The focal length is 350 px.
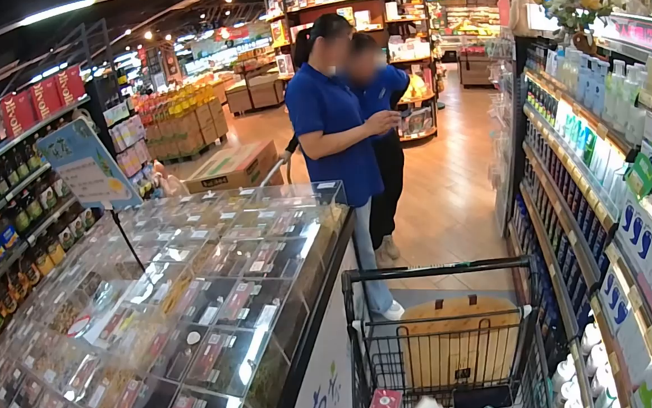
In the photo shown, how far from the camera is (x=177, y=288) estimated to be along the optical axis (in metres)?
1.133

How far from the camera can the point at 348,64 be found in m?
1.676

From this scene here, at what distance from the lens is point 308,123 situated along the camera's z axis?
1.416 m

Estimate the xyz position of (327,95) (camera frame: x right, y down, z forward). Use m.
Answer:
(-0.004, -0.458, 1.412)

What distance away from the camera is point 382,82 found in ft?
6.127

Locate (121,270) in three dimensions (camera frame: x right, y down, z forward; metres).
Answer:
(-0.969, 0.273, 1.396)

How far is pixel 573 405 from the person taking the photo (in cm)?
86.4

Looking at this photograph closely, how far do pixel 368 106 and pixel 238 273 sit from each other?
1.193 m

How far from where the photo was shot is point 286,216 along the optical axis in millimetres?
1378

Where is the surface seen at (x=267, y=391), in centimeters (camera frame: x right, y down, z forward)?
(-16.3, 46.6, 77.5)

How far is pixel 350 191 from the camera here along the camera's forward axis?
1610 mm

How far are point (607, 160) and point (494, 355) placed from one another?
0.713 m

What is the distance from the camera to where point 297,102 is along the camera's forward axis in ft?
4.595

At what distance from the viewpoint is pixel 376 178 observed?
1707mm
